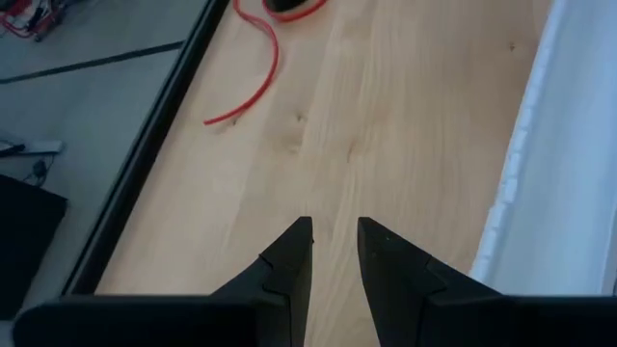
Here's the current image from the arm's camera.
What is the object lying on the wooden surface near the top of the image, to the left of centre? It is a thin red cord or cable.
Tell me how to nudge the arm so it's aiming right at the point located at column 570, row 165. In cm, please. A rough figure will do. Right 13 centimetres / up 0 centimetres.
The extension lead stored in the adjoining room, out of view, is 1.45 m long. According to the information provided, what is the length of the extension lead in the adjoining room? 1.45 m
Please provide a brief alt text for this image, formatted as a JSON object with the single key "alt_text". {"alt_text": "A view past two black gripper fingers onto a light wooden tabletop with a red cord and a white object along one side."}
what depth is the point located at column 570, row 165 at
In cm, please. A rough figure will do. ~17 centimetres.
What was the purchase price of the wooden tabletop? The price of the tabletop cannot be determined from the photo.
